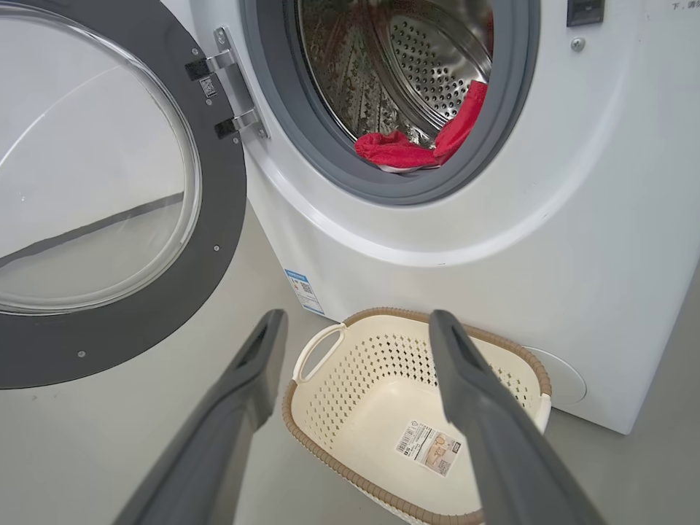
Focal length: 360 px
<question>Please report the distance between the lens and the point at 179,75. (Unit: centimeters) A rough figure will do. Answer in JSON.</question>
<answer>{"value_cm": 41}</answer>
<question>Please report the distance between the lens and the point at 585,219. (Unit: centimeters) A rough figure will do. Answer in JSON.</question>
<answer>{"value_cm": 28}</answer>
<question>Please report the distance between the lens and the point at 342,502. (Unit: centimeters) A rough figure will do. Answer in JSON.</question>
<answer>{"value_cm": 45}</answer>
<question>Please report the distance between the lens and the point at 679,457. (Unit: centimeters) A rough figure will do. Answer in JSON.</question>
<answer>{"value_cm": 38}</answer>
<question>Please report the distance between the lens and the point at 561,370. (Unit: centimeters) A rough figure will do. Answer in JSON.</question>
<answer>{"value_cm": 40}</answer>
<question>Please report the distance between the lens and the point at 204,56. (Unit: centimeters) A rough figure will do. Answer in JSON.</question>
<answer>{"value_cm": 43}</answer>
